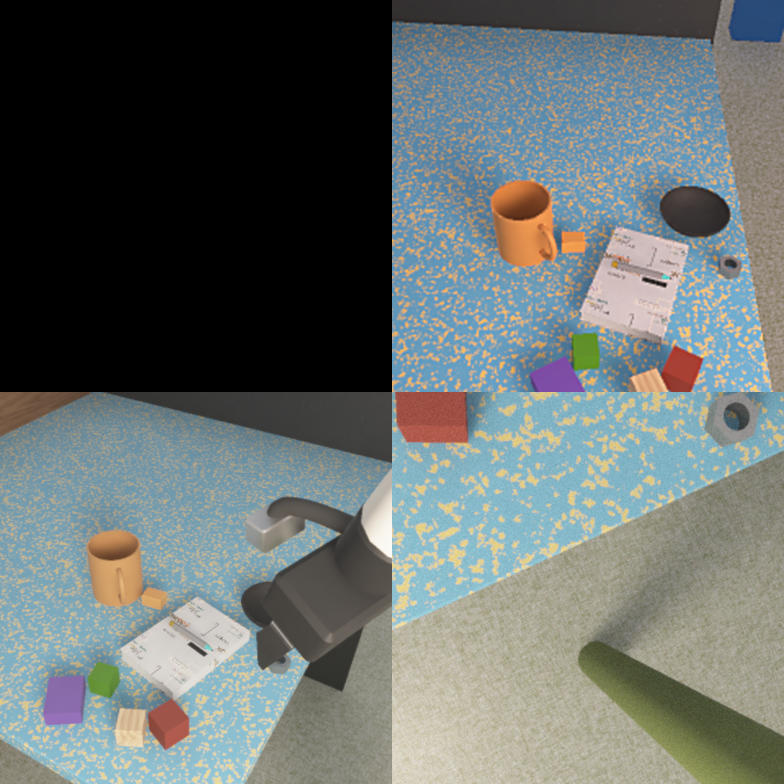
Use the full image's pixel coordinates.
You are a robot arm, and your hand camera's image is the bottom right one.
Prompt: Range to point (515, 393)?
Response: Somewhere near 38.2 centimeters.

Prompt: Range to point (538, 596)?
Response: Somewhere near 131.3 centimeters.

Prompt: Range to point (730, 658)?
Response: Somewhere near 140.2 centimeters.

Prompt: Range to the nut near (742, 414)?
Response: Somewhere near 40.3 centimeters.

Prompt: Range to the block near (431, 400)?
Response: Somewhere near 33.3 centimeters.

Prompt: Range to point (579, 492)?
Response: Somewhere near 39.1 centimeters.

